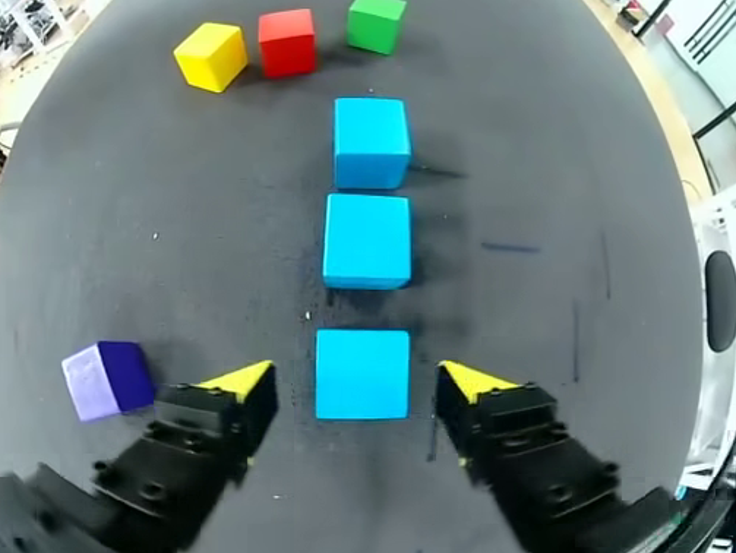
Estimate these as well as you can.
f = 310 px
The z-distance from the camera to the red cube at column 287, row 43 is 12.4cm.
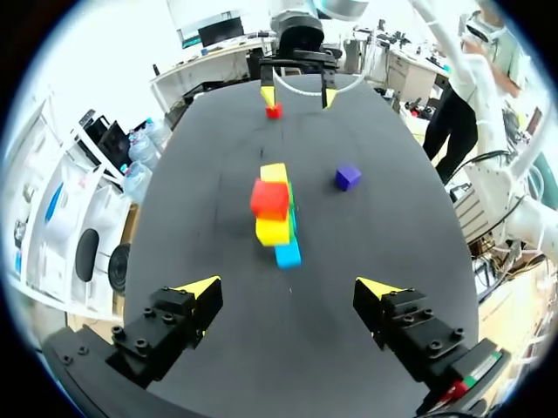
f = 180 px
The z-distance from the camera to the surface at column 413, row 85 is 117.9cm.
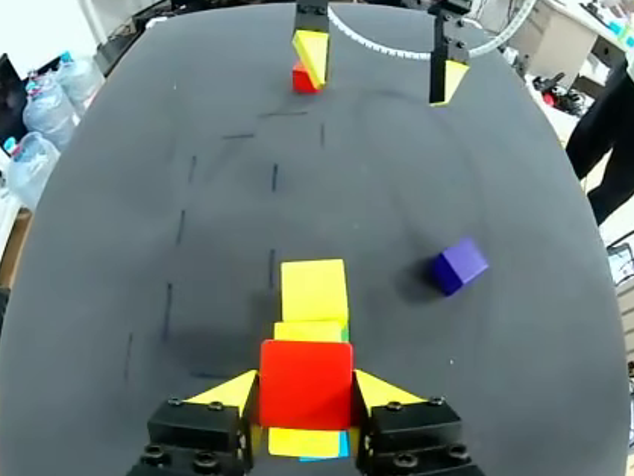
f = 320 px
The z-distance from the camera to the red cube at column 307, row 385 is 9.5cm.
